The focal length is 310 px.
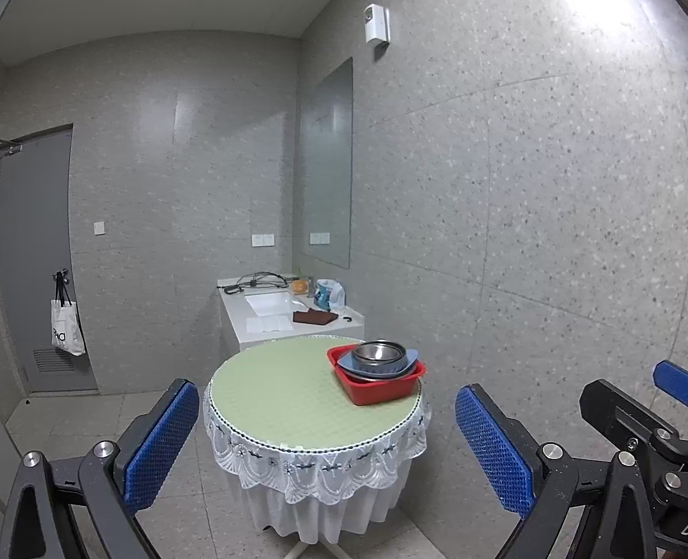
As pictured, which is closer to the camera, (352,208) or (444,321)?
(444,321)

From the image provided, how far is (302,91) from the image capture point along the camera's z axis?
2.002 meters

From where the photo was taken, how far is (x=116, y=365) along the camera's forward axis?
1877mm

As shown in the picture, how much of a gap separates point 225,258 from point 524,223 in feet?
6.537

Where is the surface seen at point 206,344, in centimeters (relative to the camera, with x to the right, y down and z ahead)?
(-107.6, 50.4, 221.6)

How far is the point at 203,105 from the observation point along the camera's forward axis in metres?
1.838

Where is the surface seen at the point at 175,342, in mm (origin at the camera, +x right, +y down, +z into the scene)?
(-1299, 480, 2093)

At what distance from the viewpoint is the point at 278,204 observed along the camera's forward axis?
2.273 meters

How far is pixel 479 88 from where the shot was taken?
0.750 meters

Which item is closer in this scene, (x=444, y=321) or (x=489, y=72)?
(x=489, y=72)

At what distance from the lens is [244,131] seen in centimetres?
202.5

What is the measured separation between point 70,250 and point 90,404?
121.0 centimetres

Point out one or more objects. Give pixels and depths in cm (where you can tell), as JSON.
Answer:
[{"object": "green cloth", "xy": [286, 395], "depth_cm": 75.2}, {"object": "white sink counter", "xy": [240, 312], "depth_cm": 162.0}, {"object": "blue plate", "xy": [410, 360], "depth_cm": 77.7}, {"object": "hanging white bag", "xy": [66, 328], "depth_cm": 154.6}, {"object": "grey door", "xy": [35, 266]}, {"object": "brown cloth", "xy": [314, 317], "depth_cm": 153.5}]

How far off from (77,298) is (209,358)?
119.5cm

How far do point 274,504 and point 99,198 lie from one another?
2.178 meters

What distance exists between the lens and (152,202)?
1824 mm

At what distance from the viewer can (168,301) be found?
2.011 metres
